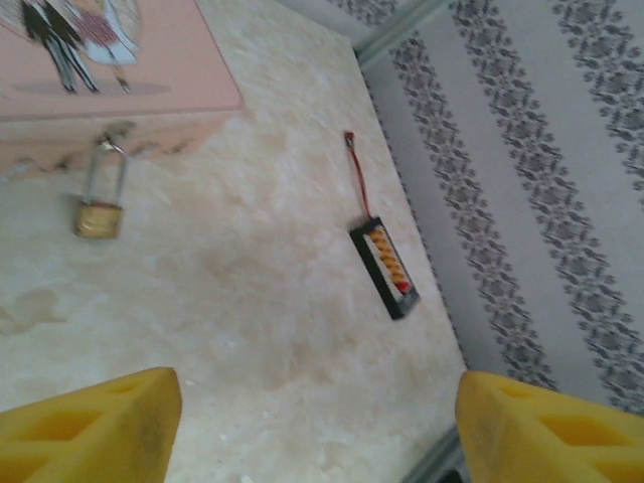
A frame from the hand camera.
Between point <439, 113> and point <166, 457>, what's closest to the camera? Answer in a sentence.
Point <166, 457> is the nearer one.
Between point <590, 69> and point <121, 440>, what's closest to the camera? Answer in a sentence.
Point <121, 440> is the nearer one.
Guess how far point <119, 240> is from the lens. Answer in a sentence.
The depth is 323mm.
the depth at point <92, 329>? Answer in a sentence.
It's roughly 287mm from the lens.
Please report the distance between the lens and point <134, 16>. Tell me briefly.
About 299mm from the camera.
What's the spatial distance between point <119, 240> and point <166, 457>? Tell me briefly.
Approximately 272mm.
